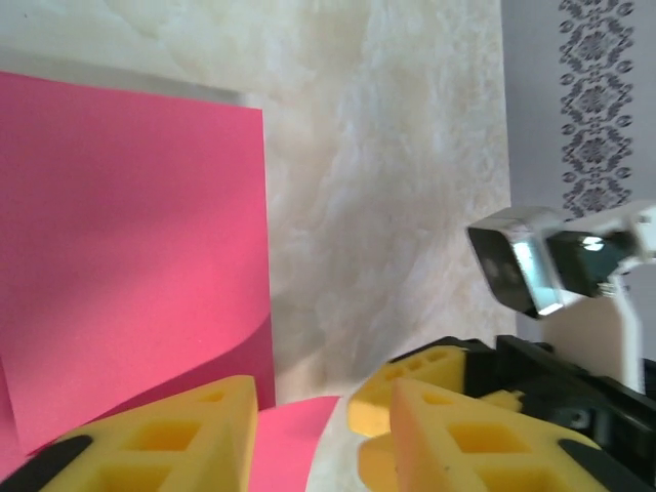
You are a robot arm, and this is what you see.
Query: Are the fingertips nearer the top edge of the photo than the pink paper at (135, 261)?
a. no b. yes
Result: a
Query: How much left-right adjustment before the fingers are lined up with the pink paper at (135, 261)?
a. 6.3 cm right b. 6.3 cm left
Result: b
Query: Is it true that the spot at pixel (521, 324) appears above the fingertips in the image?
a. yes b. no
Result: a
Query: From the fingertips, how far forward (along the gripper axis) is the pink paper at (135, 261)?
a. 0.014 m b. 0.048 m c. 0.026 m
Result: b
